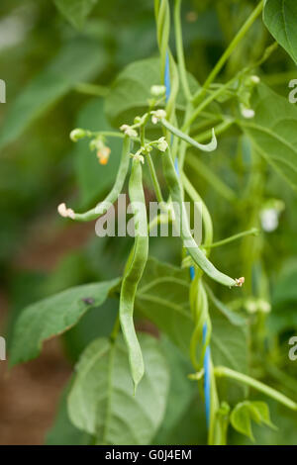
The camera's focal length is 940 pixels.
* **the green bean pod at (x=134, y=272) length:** 116 mm.
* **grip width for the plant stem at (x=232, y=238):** 3 mm.
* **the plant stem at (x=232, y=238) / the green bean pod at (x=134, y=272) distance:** 69 mm.
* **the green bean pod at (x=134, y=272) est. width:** 9 mm.
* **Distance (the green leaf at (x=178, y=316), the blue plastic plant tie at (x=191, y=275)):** 68 mm.
